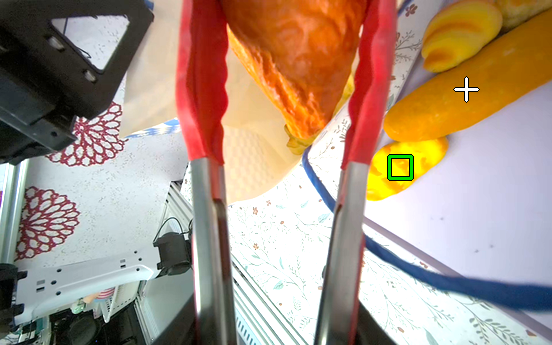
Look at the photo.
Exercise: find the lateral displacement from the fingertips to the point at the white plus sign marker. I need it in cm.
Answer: Right by 22.0 cm
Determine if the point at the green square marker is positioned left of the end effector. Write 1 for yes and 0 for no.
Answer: 0
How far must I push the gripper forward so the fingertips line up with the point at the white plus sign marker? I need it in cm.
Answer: 16.8 cm
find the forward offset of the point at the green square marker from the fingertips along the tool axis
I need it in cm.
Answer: 17.1 cm
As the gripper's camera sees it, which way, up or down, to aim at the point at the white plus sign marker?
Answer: Up
